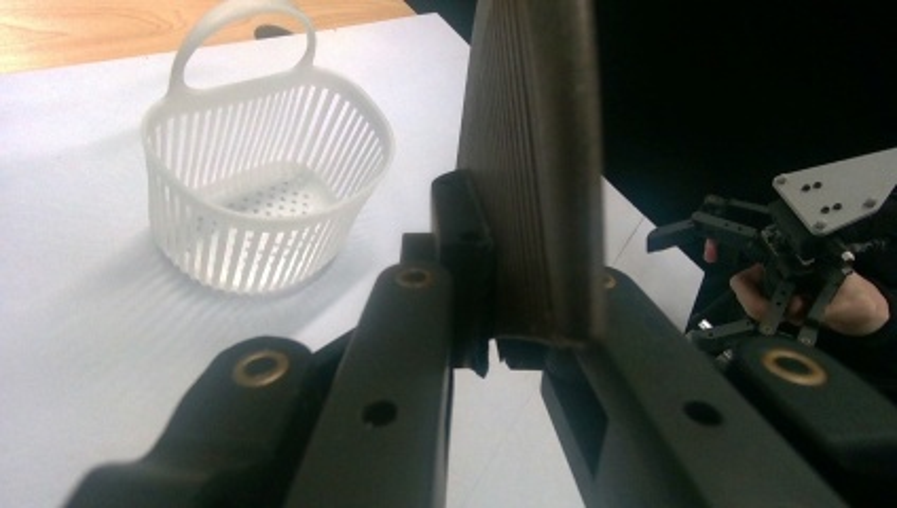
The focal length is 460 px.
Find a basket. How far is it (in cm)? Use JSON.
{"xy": [269, 147], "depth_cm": 32.2}
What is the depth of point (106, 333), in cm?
23.8
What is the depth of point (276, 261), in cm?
25.3
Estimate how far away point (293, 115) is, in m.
0.31
